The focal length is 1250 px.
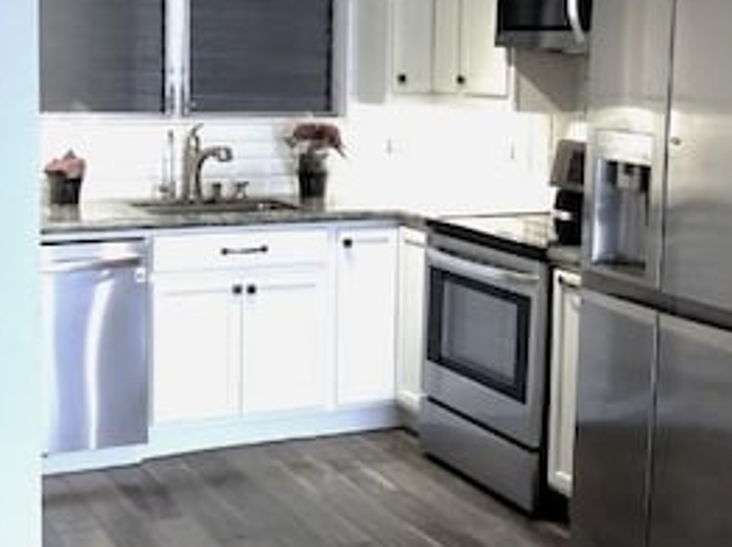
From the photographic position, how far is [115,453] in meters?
4.72

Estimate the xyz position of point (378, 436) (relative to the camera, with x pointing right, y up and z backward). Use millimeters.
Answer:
(47, -661, -5152)

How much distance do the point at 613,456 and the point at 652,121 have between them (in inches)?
38.9

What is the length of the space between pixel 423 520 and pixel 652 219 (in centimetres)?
139

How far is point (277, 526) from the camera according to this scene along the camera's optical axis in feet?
13.7

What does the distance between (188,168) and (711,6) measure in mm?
2556

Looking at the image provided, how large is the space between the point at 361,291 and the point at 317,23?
49.7 inches

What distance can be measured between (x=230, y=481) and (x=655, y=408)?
1724 millimetres

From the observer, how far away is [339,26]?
546 cm

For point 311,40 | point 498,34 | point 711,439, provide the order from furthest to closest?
point 311,40 → point 498,34 → point 711,439

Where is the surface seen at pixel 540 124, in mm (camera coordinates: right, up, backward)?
(686, 593, -4916)

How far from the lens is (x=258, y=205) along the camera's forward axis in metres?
5.15

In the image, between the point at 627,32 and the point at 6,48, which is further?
the point at 627,32

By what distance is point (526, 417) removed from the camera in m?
4.26

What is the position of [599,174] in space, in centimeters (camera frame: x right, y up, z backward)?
(69, 30, -370)

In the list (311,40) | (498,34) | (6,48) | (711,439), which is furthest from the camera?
(311,40)

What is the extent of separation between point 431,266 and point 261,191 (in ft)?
3.30

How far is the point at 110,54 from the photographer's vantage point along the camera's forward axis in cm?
507

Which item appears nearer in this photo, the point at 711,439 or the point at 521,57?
the point at 711,439

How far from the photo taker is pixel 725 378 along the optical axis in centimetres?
328

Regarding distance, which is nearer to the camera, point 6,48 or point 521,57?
point 6,48

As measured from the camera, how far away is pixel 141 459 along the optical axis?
4.78 m

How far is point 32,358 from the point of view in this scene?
190cm
